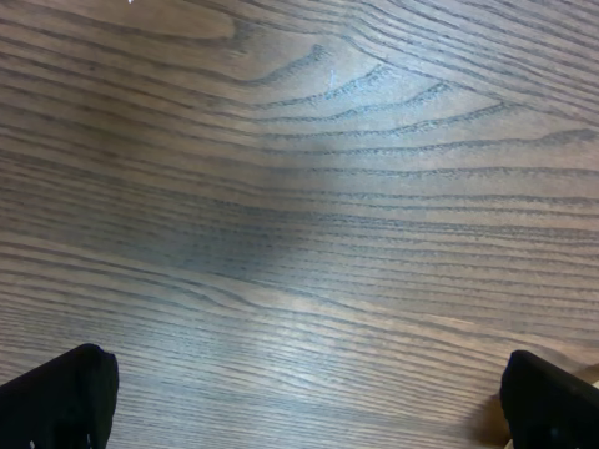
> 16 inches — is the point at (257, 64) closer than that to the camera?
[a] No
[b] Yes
b
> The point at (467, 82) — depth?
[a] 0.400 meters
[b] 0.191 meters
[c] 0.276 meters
b
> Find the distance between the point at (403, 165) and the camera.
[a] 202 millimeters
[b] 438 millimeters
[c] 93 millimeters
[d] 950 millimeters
a
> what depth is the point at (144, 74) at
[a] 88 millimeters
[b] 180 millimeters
b
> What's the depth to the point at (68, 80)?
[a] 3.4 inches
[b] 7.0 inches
b
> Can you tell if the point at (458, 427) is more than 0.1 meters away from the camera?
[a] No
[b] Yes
b
